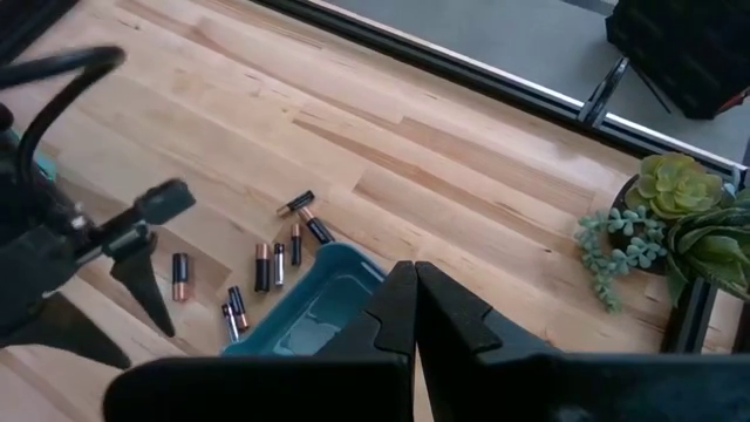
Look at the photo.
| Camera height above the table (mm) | 382 |
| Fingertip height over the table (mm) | 273 |
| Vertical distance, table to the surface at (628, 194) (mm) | 58 |
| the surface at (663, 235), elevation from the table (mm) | 72 |
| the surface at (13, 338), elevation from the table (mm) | 156 |
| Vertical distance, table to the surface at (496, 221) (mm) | 0 |
